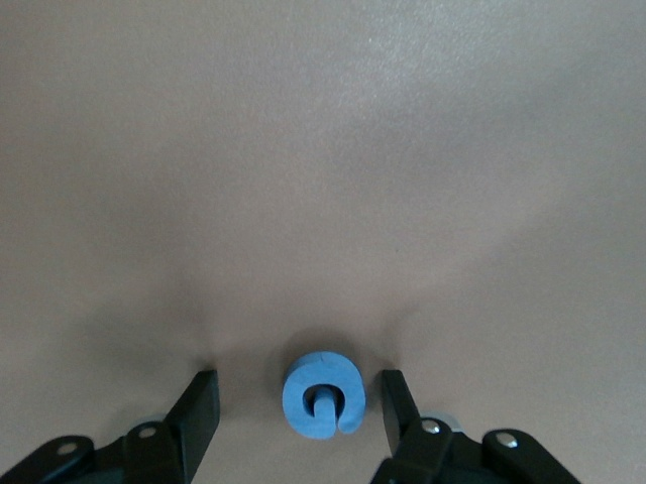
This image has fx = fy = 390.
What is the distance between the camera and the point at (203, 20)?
around 5.5 inches

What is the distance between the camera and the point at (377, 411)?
around 6.2 inches

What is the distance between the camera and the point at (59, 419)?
around 6.3 inches

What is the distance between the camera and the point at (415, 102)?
around 5.6 inches

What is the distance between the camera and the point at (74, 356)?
around 6.1 inches

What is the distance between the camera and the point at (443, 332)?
around 6.0 inches

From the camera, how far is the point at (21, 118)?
around 5.7 inches

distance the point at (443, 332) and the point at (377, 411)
around 1.7 inches

